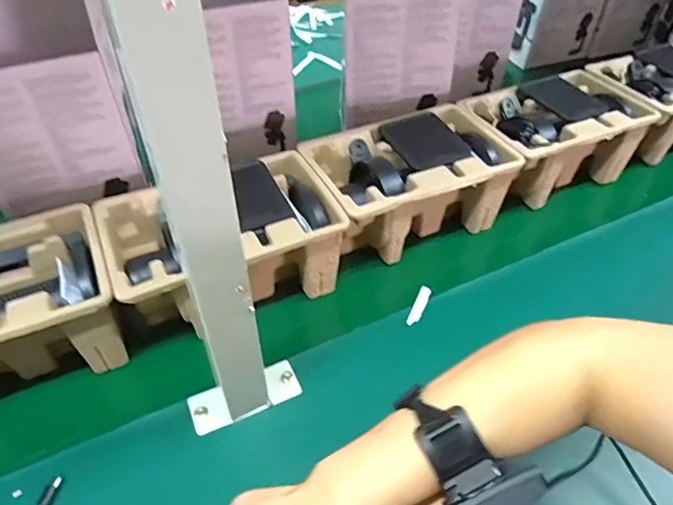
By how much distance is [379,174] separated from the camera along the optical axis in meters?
0.570

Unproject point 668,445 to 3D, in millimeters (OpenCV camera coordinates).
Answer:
(185, 108, 286)

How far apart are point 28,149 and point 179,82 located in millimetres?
360

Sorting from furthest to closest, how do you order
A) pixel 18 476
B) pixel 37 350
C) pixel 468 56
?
pixel 468 56
pixel 37 350
pixel 18 476

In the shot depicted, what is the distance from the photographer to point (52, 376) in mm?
514

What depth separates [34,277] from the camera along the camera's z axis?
48.6cm

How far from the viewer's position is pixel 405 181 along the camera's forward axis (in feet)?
1.865

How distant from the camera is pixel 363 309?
2.070 ft

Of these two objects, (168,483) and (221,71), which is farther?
(221,71)

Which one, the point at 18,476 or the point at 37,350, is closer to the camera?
the point at 18,476

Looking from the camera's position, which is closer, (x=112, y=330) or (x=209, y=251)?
(x=209, y=251)

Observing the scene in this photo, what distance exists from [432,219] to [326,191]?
16.0cm

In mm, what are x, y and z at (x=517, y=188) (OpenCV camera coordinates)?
(242, -86, 685)

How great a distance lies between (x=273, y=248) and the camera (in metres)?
0.486

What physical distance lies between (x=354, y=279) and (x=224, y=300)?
0.284 meters

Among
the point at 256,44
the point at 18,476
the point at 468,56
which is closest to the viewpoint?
the point at 18,476

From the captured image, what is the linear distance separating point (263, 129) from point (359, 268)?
0.241 meters

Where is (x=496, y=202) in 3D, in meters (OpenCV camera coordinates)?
(0.196, -0.061, 0.623)

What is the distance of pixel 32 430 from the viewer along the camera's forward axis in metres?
0.508

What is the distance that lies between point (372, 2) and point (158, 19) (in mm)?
458

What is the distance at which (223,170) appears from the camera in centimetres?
29.1

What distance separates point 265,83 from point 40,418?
45.9cm

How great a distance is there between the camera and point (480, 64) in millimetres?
836
